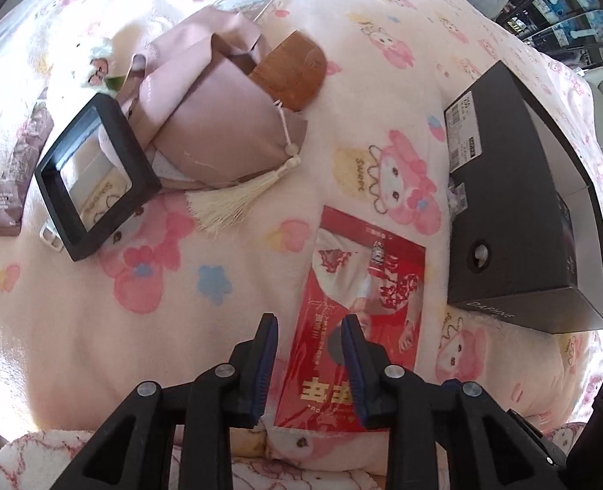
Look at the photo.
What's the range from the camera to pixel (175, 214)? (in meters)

0.135 meters

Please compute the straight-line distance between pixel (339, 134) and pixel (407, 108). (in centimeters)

9.3 centimeters

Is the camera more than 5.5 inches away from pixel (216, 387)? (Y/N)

N

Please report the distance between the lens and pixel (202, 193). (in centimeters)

14.3 centimeters

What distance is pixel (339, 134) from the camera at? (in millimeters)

183 millimeters

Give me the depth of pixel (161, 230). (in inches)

5.2 inches

